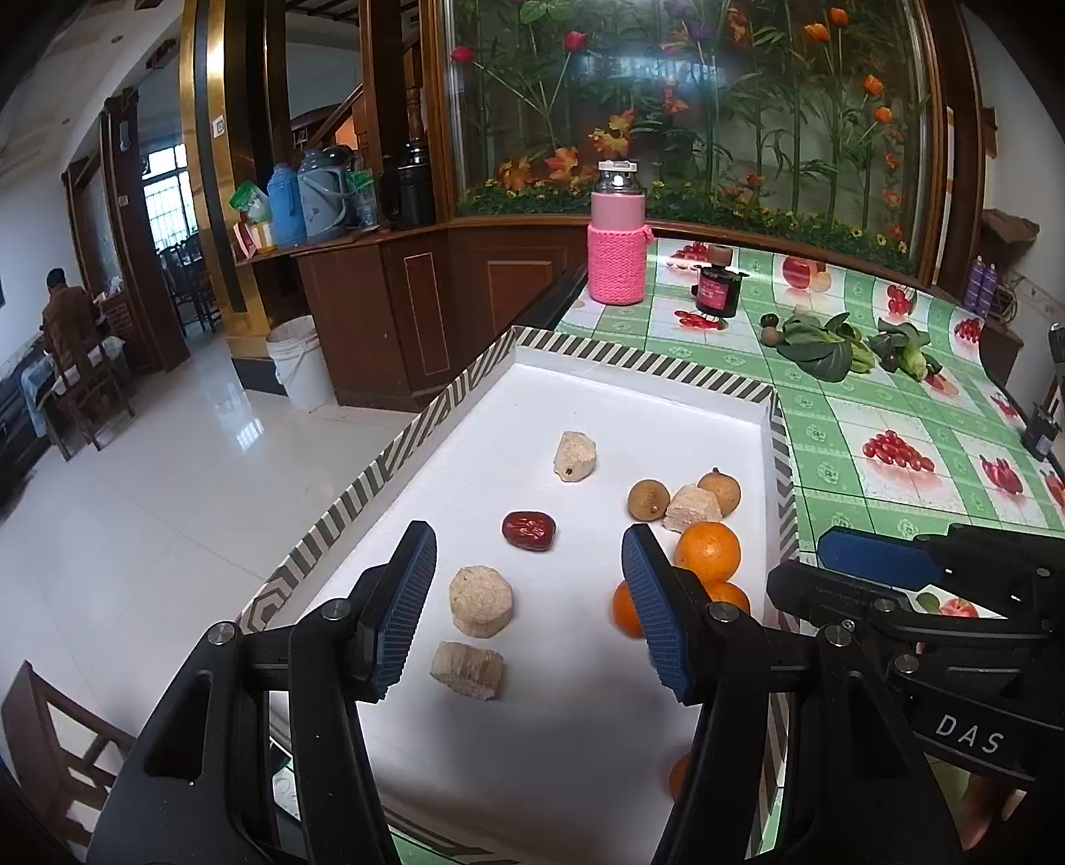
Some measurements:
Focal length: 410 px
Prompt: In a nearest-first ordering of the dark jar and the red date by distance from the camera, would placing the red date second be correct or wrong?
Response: wrong

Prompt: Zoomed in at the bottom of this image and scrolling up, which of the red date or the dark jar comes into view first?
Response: the red date

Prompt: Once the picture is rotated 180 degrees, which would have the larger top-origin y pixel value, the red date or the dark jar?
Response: the dark jar

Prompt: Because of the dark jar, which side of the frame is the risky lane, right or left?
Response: right

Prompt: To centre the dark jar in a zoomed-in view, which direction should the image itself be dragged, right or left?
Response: left

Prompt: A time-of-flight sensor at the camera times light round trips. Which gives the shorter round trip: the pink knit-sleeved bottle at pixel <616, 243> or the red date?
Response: the red date

